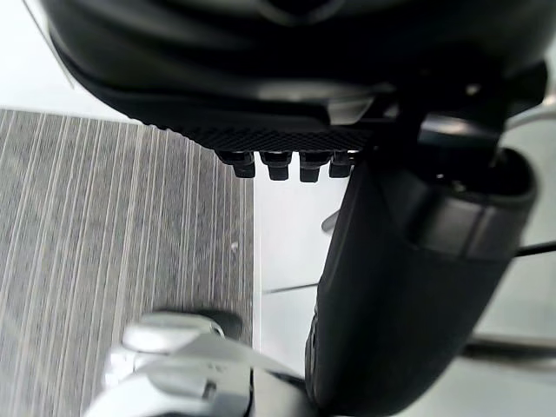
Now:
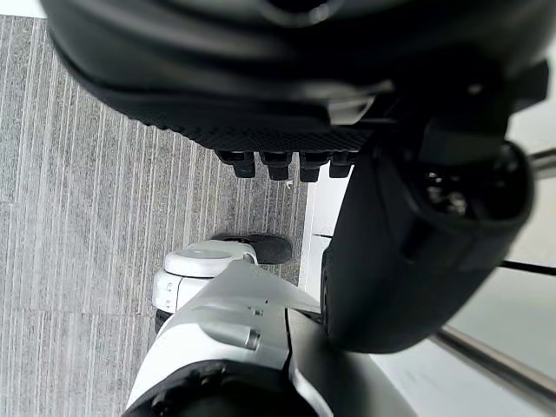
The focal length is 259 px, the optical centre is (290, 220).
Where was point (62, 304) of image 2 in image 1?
out of view
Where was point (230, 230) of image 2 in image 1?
[171, 302]
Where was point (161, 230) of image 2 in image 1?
[86, 313]
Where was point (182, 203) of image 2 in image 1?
[114, 278]
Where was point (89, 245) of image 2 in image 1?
out of view
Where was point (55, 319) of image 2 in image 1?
out of view
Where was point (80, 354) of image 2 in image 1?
out of view
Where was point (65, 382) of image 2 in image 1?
out of view
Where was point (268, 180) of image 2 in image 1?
[212, 244]
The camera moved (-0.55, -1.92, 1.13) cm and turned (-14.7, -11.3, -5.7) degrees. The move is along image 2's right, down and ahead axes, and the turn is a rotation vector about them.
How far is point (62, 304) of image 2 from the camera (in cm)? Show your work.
Match in image 1: out of view, so can't triangulate
Depth ~ 58.1 cm
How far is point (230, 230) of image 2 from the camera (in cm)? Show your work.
Match in image 1: (171, 302)
Lens distortion: small
Corrected for the turn = (171, 302) rotated by (14.7, 11.3, 5.7) degrees = (228, 221)
Shift in y = 221 - 230 = -9 px, too small to triangulate
Depth ~ 61.8 cm
